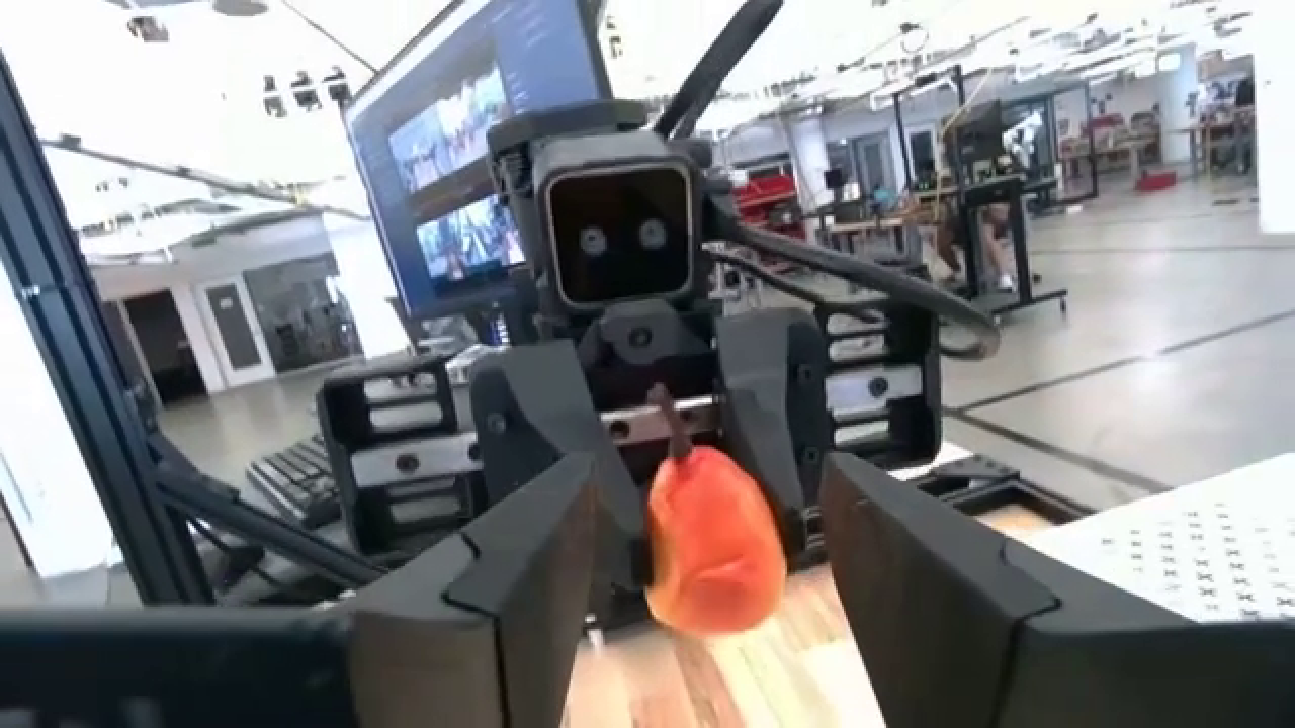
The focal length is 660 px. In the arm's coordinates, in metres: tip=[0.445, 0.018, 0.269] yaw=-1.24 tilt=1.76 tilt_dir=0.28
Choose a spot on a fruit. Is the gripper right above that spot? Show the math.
Fruit: at (707, 536)
Going straight down, the gripper lands at: (724, 528)
Error right in the picture ≈ -0.003 m
Error up in the picture ≈ 0.000 m
Picture right, in the arm's axes = (cos(yaw), sin(yaw)) = (cos(-1.24), sin(-1.24)) = (0.325, -0.946)
Picture up, in the arm's axes = (-sin(yaw), cos(yaw)) = (0.946, 0.325)
Move = error right × picture right + error up × picture up = -0.003 × (0.325, -0.946) + 0.000 × (0.946, 0.325) = (-0.001, 0.003) m
Target = tip + move = (0.445, 0.018) + (-0.001, 0.003) = (0.444, 0.021) m
Distance to move = √((-0.001)² + 0.003²) = 0.003 m
Lined up (within 0.02 m)? 0.003 < 0.02, so yes
